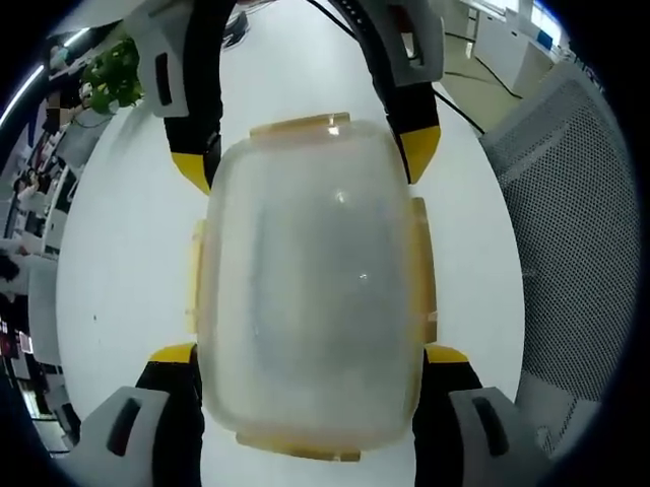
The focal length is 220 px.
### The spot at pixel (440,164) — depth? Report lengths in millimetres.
approx. 168 mm

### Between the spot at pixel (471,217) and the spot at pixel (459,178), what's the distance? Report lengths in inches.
approx. 1.6 in

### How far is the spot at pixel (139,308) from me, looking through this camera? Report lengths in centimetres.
approx. 18.8 cm

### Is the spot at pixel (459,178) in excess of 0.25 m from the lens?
nope

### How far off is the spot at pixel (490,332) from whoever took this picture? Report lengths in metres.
approx. 0.123 m

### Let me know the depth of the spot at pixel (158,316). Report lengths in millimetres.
approx. 180 mm

